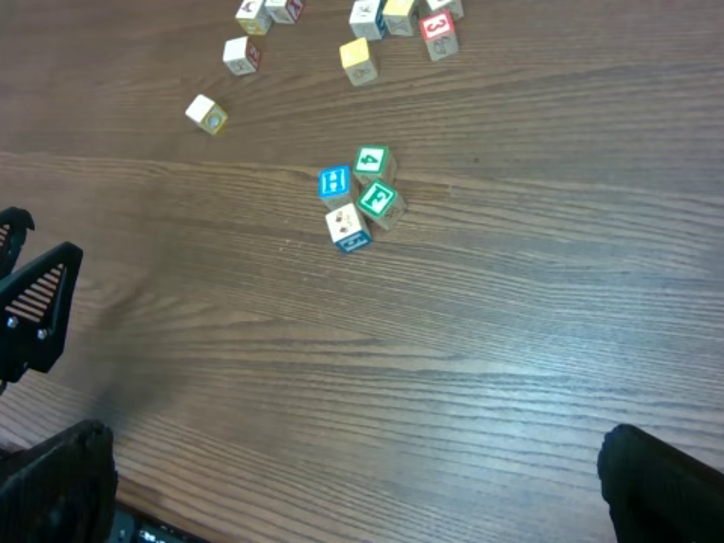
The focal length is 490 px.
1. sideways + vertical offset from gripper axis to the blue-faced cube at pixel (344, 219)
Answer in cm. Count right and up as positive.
[-2.4, -7.4]
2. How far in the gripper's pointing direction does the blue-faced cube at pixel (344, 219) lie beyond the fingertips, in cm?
35.5
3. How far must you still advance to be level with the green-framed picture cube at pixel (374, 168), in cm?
38.0
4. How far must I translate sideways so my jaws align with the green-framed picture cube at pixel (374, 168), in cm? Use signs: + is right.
+0.4
